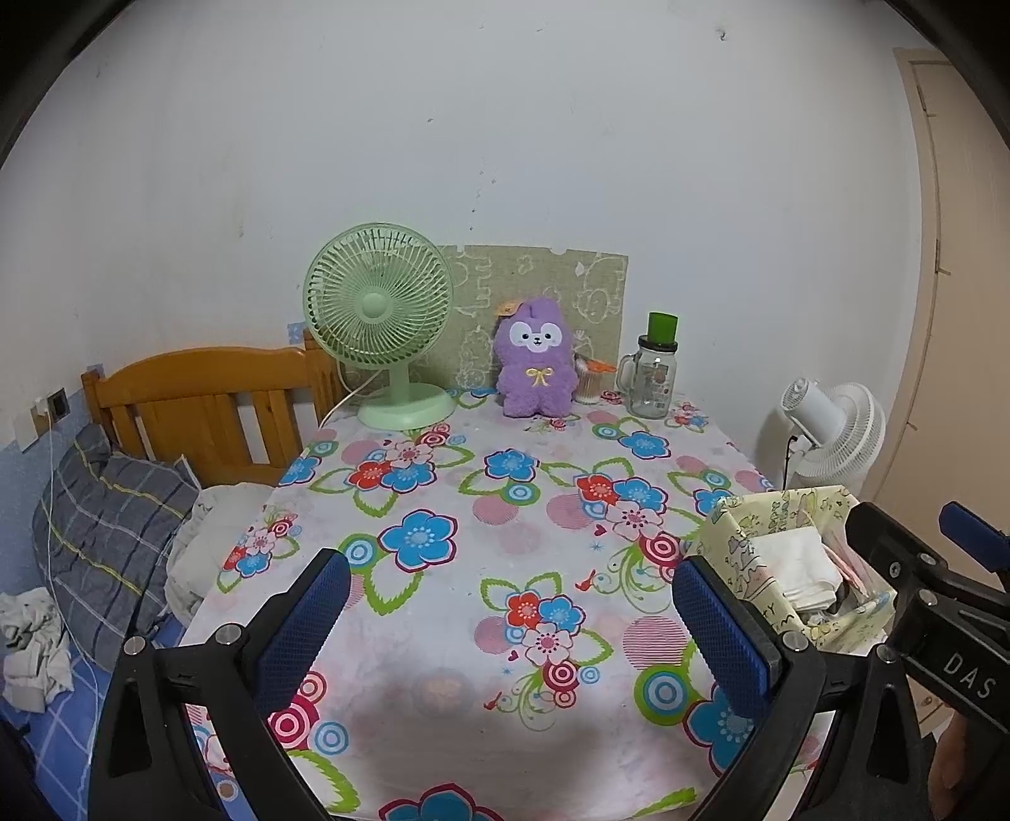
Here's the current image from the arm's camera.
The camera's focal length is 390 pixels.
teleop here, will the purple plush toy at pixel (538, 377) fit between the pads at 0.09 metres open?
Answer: no
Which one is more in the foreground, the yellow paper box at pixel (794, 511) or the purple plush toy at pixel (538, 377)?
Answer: the yellow paper box
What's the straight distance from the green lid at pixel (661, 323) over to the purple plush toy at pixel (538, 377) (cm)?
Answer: 23.3 centimetres
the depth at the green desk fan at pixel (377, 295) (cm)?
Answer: 46.5 centimetres
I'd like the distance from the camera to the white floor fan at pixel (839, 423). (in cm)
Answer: 64.4 centimetres
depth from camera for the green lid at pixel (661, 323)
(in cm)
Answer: 60.5 centimetres
